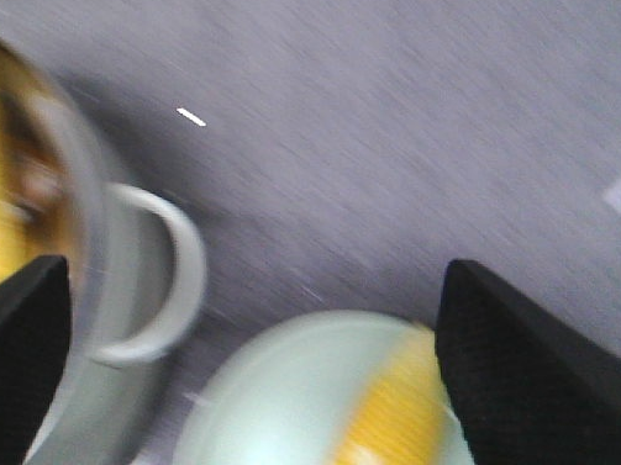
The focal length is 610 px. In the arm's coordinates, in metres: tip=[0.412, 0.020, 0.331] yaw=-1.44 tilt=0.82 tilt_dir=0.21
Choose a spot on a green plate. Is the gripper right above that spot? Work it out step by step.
Green plate: at (278, 403)
Going straight down, the gripper lands at: (287, 396)
Error right in the picture ≈ -0.005 m
Error up in the picture ≈ -0.003 m
Picture right, in the arm's axes = (cos(yaw), sin(yaw)) = (cos(-1.44), sin(-1.44)) = (0.130, -0.991)
Picture up, in the arm's axes = (-sin(yaw), cos(yaw)) = (0.991, 0.130)
Move = error right × picture right + error up × picture up = -0.005 × (0.130, -0.991) + (-0.003) × (0.991, 0.130) = (-0.004, 0.005) m
New position = tip + move = (0.412, 0.020) + (-0.004, 0.005) = (0.408, 0.025) m
Length of the move = √((-0.004)² + 0.005²) = 0.006 m
Lined up (within 0.02 m)? 0.006 < 0.02, so yes
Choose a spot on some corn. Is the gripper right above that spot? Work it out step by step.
Corn: at (396, 424)
Going straight down, the gripper lands at: (287, 396)
Error right in the picture ≈ 0.055 m
Error up in the picture ≈ -0.013 m
Picture right, in the arm's axes = (cos(yaw), sin(yaw)) = (cos(-1.44), sin(-1.44)) = (0.130, -0.991)
Picture up, in the arm's axes = (-sin(yaw), cos(yaw)) = (0.991, 0.130)
Move = error right × picture right + error up × picture up = 0.055 × (0.130, -0.991) + (-0.013) × (0.991, 0.130) = (-0.006, -0.056) m
New position = tip + move = (0.412, 0.020) + (-0.006, -0.056) = (0.406, -0.036) m
Length of the move = √((-0.006)² + (-0.056)²) = 0.056 m
Lined up (within 0.02 m)? 0.056 ≥ 0.02, so no
